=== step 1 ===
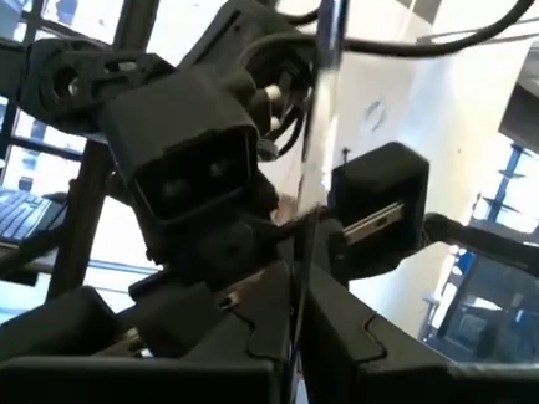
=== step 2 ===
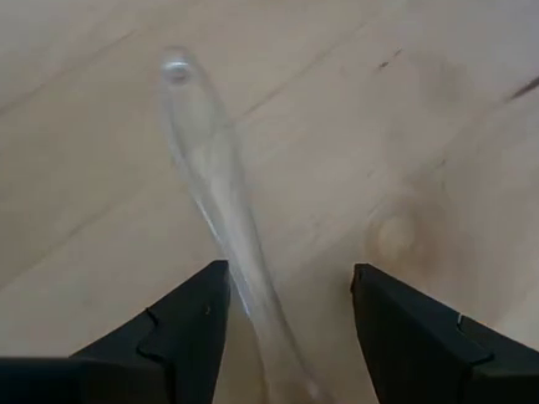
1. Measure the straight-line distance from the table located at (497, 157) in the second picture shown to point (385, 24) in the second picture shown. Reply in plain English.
Around 0.06 metres.
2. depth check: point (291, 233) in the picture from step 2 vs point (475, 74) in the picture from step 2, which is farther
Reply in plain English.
The farther one is point (475, 74) in the picture from step 2.
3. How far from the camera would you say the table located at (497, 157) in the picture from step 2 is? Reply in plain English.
Depth: 0.12 metres.
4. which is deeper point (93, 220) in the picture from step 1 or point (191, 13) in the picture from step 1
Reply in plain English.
My answer is point (191, 13) in the picture from step 1.
